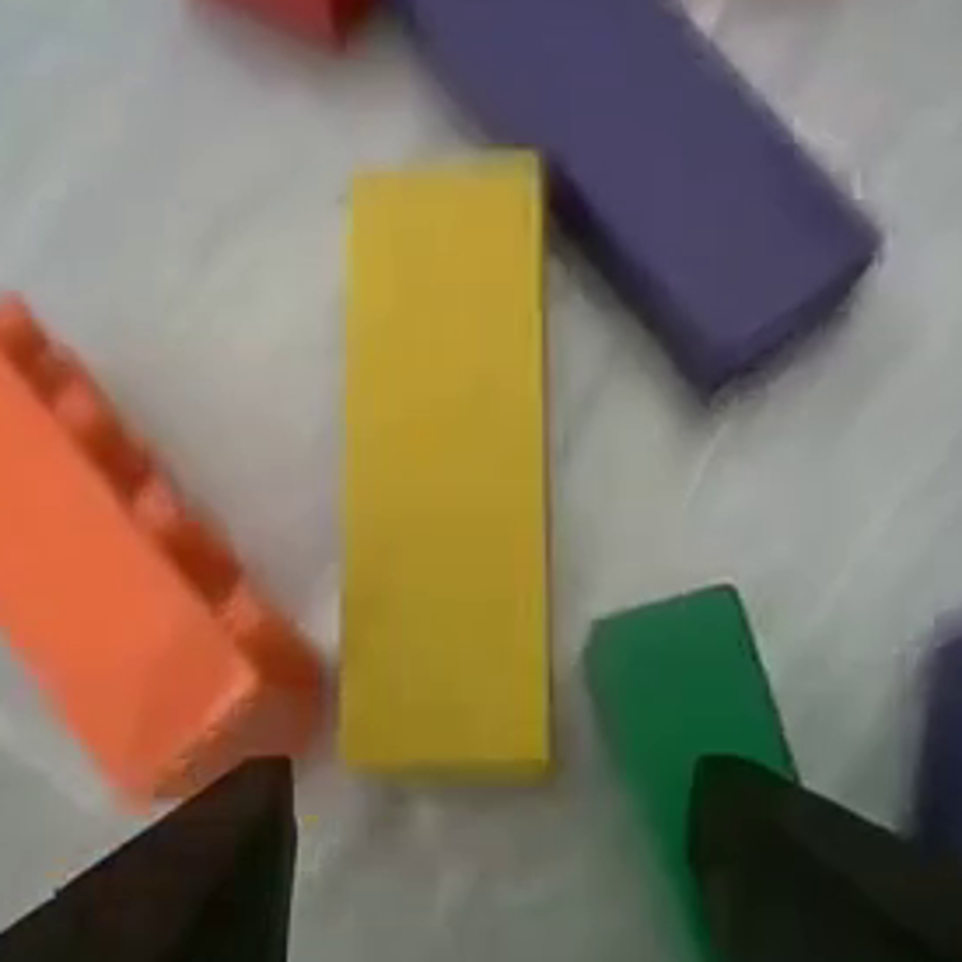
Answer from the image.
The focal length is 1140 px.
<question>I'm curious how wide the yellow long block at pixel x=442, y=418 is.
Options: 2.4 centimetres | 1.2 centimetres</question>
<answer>2.4 centimetres</answer>
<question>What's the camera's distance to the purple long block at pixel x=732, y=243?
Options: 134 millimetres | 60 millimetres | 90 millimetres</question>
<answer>134 millimetres</answer>
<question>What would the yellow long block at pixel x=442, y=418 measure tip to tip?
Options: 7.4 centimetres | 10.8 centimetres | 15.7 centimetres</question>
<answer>7.4 centimetres</answer>
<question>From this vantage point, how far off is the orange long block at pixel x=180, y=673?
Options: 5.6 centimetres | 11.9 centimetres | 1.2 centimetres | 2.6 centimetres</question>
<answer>11.9 centimetres</answer>
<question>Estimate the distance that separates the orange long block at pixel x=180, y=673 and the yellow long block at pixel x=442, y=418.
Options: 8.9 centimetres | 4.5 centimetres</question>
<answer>4.5 centimetres</answer>
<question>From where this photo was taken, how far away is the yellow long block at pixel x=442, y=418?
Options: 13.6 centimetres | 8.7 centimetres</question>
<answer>13.6 centimetres</answer>
